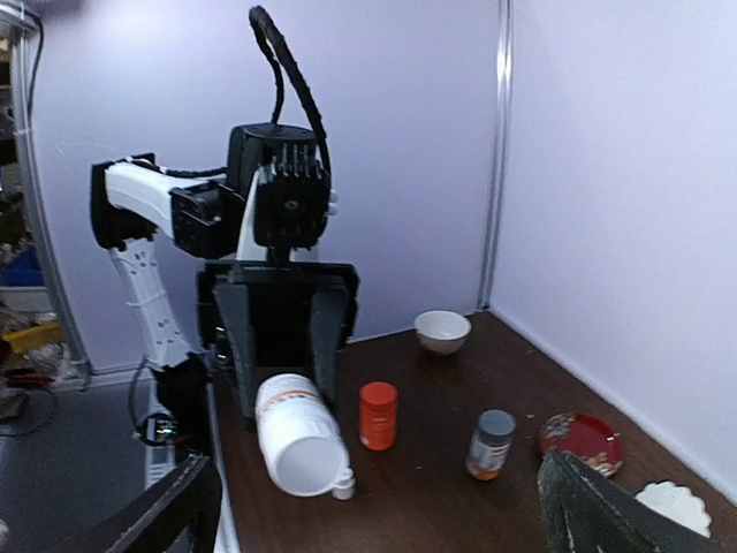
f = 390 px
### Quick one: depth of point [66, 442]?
50.4 centimeters.

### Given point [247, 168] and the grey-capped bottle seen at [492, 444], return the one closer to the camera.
Point [247, 168].

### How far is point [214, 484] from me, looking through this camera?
9.5 centimeters.

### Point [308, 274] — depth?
23.1 centimeters.

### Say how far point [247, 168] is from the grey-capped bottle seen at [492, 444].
45.3 centimeters.

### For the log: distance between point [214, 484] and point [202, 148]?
67.1 centimeters.

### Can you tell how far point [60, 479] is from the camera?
43.3 centimeters.

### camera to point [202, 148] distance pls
63.9 centimeters.

